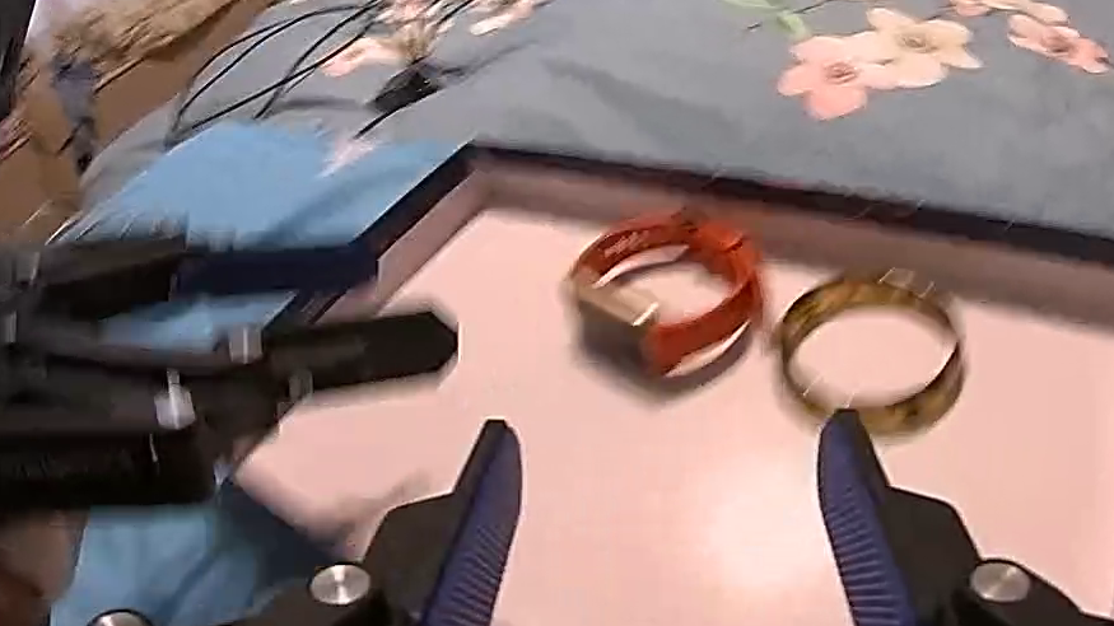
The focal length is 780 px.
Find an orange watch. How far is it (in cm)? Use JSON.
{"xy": [621, 316], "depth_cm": 25.4}
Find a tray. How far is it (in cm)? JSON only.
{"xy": [671, 579], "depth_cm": 20.2}
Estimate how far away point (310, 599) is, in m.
0.07
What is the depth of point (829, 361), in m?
0.25
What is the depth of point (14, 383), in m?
0.10
